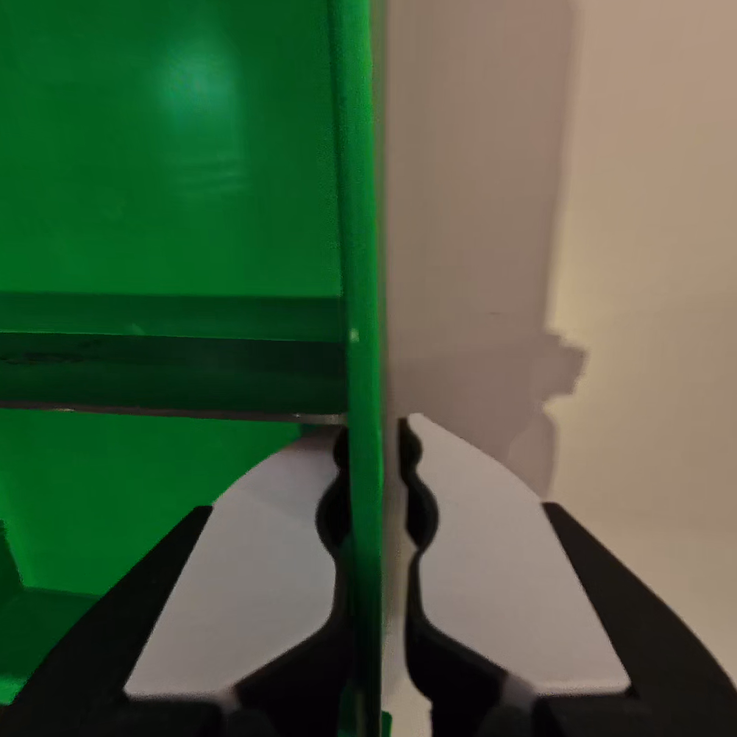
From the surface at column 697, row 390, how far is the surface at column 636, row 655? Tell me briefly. Close to 12.6 cm.
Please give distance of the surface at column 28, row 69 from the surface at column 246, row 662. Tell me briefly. Somewhere around 18.9 cm.
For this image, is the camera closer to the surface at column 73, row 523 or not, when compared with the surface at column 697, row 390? No.
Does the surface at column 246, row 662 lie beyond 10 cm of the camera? No.
